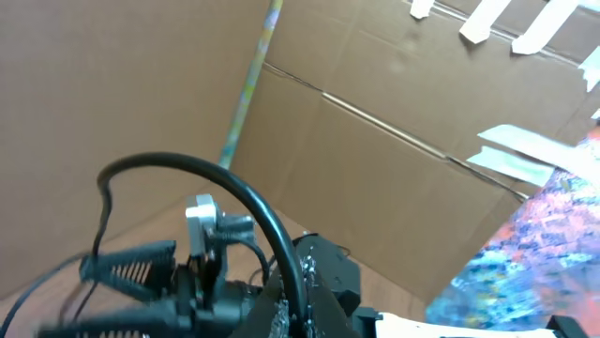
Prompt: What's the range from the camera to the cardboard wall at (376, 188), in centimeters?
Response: 92.7 cm

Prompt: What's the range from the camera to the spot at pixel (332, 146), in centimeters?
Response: 93.6 cm

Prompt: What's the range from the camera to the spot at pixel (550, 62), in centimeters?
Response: 67.7 cm

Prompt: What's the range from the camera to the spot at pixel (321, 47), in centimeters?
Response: 85.0 cm

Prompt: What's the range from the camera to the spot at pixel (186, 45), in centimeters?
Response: 64.9 cm

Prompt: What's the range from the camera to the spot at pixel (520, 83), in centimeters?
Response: 70.9 cm

